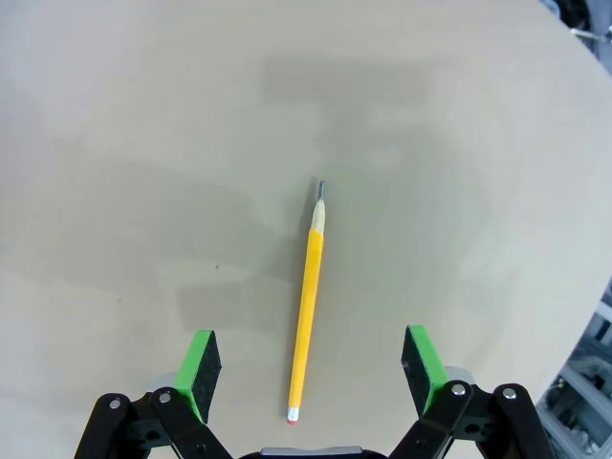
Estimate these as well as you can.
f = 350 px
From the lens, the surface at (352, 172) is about 16.9 cm away.
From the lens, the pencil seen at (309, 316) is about 18.5 cm away.
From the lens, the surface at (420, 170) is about 17.4 cm away.
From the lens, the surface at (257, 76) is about 14.7 cm away.
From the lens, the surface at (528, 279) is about 21.1 cm away.
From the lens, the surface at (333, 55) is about 14.8 cm away.
